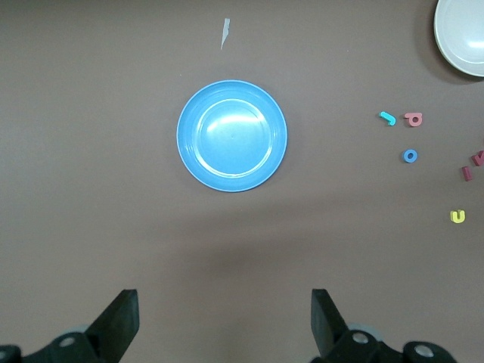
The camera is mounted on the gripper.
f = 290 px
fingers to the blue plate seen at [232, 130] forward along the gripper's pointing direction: 38.7 centimeters
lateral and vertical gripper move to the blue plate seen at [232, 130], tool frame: 1.2 centimeters to the left; 12.9 centimeters up
